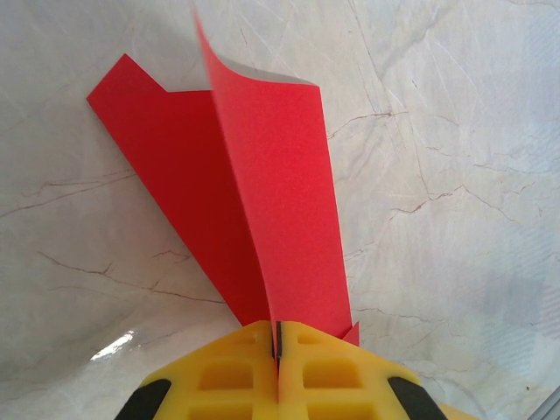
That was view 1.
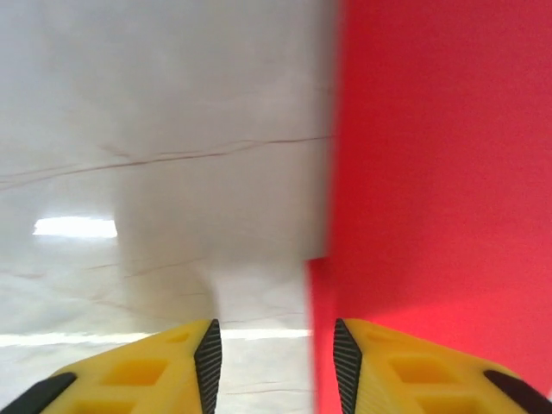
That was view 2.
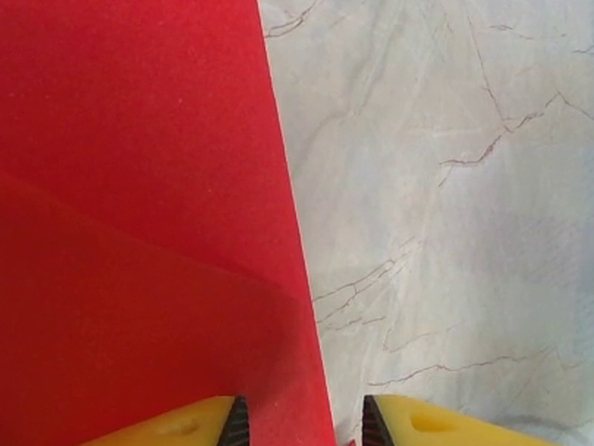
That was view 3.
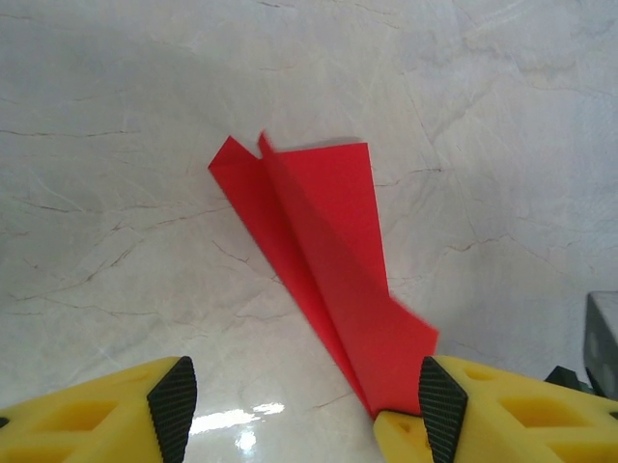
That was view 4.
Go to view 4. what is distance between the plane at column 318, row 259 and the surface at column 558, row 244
Approximately 0.239 metres
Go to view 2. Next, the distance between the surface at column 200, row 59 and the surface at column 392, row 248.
Approximately 0.068 metres
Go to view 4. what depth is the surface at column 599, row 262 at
Approximately 0.345 metres
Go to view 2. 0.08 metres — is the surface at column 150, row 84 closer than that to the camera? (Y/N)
Y
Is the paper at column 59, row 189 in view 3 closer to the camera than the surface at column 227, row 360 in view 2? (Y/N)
Y
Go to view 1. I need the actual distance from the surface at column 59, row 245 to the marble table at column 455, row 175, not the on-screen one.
Approximately 0.195 metres
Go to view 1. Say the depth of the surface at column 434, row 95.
Approximately 0.173 metres
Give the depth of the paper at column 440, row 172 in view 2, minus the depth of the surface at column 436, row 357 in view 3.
-0.058 metres
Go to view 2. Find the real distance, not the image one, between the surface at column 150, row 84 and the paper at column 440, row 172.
Approximately 0.071 metres
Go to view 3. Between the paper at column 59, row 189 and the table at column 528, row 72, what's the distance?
Approximately 0.135 metres
